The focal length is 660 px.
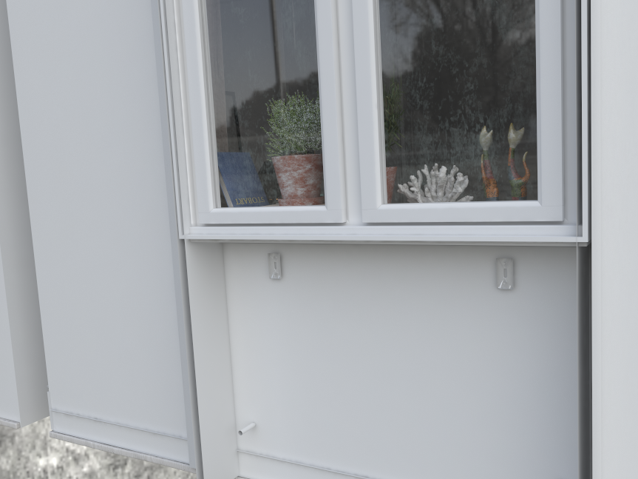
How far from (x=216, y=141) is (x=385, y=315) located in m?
0.67

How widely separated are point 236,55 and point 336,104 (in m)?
0.35

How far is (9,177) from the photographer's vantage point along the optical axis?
8.58 feet

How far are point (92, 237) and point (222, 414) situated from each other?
2.62 ft

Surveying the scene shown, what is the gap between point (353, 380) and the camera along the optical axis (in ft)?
6.08

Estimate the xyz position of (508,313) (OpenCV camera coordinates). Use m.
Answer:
(0.46, 0.18, 1.61)

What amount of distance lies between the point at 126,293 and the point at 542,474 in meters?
1.43

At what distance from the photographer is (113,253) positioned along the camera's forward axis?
2.27 meters

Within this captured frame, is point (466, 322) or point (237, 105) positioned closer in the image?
point (466, 322)

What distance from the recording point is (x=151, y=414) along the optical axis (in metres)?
2.27

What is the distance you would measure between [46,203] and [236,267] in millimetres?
885

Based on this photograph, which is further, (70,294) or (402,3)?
(70,294)

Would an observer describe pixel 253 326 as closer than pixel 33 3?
Yes

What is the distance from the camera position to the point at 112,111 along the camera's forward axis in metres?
2.18

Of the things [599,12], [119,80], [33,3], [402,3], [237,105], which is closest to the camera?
[599,12]

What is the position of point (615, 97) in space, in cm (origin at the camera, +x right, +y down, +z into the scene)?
(63, -30, 142)

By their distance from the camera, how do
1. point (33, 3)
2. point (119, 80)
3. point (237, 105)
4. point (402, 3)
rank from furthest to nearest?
point (33, 3) → point (119, 80) → point (237, 105) → point (402, 3)

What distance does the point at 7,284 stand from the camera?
2604mm

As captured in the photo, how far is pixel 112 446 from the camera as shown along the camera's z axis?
2.38 meters

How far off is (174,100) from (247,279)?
0.57 metres

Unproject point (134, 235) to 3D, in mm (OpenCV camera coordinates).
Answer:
(-624, -15, 2202)

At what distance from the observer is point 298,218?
1.71 metres

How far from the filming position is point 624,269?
1.45 meters
